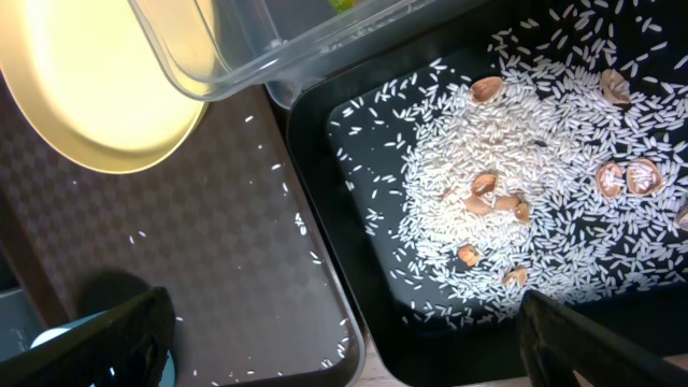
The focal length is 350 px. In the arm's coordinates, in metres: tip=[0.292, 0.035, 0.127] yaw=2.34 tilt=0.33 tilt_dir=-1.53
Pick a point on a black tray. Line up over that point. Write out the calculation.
Black tray: at (433, 356)
Spot straight below the gripper: (395, 204)
Offset right in the picture ≈ 0.030 m
Offset up in the picture ≈ -0.096 m
Picture right, in the arm's axes = (cos(yaw), sin(yaw)) = (cos(2.34), sin(2.34)) = (-0.696, 0.718)
Picture up, in the arm's axes = (-sin(yaw), cos(yaw)) = (-0.718, -0.696)
Move = offset right × picture right + offset up × picture up = 0.030 × (-0.696, 0.718) + (-0.096) × (-0.718, -0.696) = (0.048, 0.088) m
Target = tip + move = (0.292, 0.035) + (0.048, 0.088) = (0.340, 0.123) m
Length of the move = √(0.048² + 0.088²) = 0.100 m
Lined up before the move (within 0.02 m)? 0.100 ≥ 0.02, so no
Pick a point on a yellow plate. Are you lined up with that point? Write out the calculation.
Yellow plate: at (103, 108)
Spot straight below the gripper: (395, 204)
Offset right in the picture ≈ -0.221 m
Offset up in the picture ≈ 0.061 m
Picture right, in the arm's axes = (cos(yaw), sin(yaw)) = (cos(2.34), sin(2.34)) = (-0.696, 0.718)
Picture up, in the arm's axes = (-sin(yaw), cos(yaw)) = (-0.718, -0.696)
Move = offset right × picture right + offset up × picture up = -0.221 × (-0.696, 0.718) + 0.061 × (-0.718, -0.696) = (0.110, -0.201) m
Target = tip + move = (0.292, 0.035) + (0.110, -0.201) = (0.402, -0.166) m
Length of the move = √(0.110² + (-0.201)²) = 0.229 m
Lined up (within 0.02 m)? 0.229 ≥ 0.02, so no
